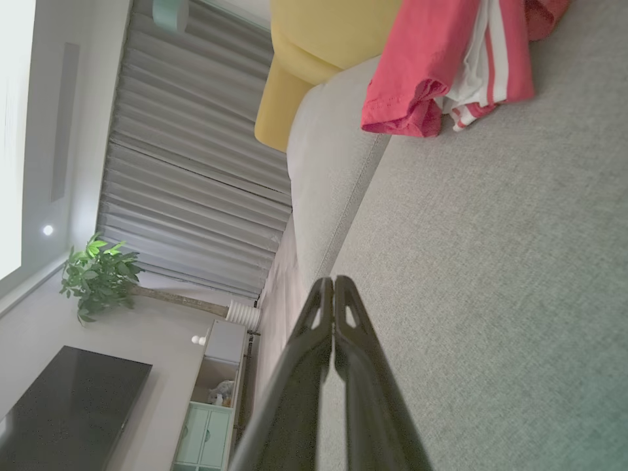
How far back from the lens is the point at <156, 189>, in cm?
374.2 cm
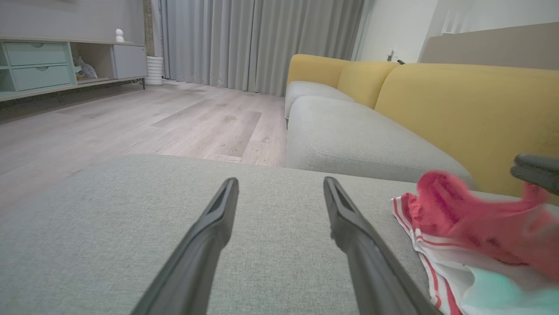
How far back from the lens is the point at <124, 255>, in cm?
19.3 cm
